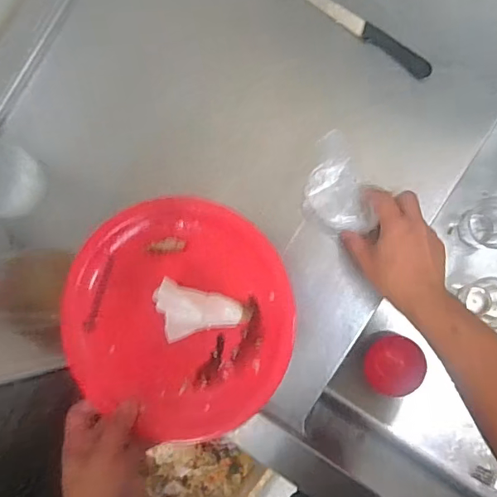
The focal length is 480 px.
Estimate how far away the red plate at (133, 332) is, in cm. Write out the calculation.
Opposite edges: (178, 197), (178, 441)
Physical span: about 25.3 cm
Apparent span = 441 - 197 = 244 px
Depth = focal length * physical span / apparent span = 480 * 25.3 / 244 = 49.8 cm
